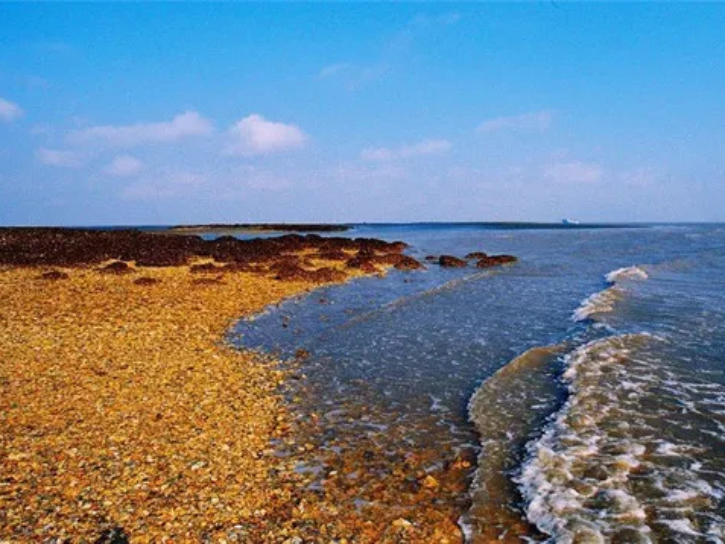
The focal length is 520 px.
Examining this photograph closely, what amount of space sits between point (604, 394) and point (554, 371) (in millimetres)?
1566

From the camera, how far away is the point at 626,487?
254 inches

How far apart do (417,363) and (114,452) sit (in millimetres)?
6725

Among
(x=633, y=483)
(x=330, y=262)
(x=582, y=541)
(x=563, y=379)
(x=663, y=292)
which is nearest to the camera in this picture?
(x=582, y=541)

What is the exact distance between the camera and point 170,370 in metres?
10.5

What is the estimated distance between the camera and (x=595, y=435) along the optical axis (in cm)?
795

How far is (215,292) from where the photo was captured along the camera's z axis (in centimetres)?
2034

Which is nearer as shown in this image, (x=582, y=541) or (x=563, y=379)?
(x=582, y=541)

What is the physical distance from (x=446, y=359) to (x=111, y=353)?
7431mm

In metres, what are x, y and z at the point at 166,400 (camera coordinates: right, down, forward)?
(-3.26, 2.14, 8.75)

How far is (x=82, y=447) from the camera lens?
6799 millimetres

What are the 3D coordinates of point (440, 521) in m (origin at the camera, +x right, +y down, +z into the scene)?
(0.83, 2.68, 5.59)

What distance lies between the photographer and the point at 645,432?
807cm

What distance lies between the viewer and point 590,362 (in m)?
11.7

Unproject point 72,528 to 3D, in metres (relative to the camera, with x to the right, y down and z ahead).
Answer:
(-2.81, 2.49, 5.11)

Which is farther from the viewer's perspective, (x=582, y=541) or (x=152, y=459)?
(x=152, y=459)

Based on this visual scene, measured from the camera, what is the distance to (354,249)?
1660 inches

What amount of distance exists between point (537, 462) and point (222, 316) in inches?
453

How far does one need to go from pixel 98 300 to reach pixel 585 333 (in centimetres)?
1526

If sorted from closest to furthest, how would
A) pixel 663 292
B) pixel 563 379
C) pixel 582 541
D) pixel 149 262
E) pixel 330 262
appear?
pixel 582 541 < pixel 563 379 < pixel 663 292 < pixel 149 262 < pixel 330 262

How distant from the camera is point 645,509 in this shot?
593 cm

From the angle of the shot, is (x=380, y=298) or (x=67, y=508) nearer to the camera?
(x=67, y=508)

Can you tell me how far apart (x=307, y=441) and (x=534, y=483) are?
3121mm
